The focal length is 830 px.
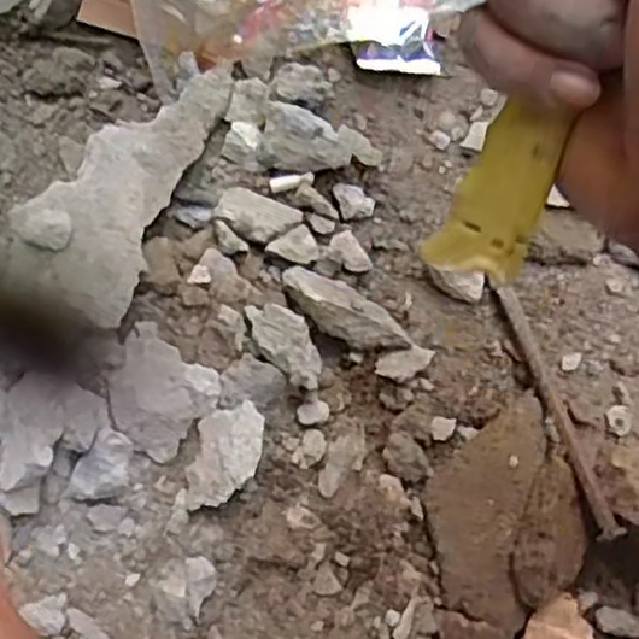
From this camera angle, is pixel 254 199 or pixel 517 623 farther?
pixel 254 199

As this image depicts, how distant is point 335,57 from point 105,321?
8.60 inches

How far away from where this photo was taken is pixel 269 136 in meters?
0.479

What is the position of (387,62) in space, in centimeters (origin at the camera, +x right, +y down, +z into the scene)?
(4.1, -15.6, 50.2)

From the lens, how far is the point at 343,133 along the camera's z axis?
0.491 m

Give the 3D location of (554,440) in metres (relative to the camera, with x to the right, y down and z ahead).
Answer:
(0.129, 0.067, 0.453)

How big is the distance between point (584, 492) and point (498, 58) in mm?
277

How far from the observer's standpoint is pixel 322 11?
49.6 cm

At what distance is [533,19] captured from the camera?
0.699ft

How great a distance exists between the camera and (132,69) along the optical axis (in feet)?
1.668

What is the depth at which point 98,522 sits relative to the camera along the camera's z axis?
0.433 m

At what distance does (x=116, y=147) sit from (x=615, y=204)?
298 mm

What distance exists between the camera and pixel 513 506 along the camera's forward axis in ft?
1.427

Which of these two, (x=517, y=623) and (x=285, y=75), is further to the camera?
(x=285, y=75)

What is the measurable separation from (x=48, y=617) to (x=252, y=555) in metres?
0.112

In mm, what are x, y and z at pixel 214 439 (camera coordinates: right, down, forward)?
(-54, 62, 427)

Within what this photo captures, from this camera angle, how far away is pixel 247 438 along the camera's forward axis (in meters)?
0.418

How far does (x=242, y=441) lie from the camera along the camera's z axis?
1.367 feet

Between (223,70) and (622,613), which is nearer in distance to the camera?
(622,613)

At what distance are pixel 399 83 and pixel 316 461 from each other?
237mm

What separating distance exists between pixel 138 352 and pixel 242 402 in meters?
0.062
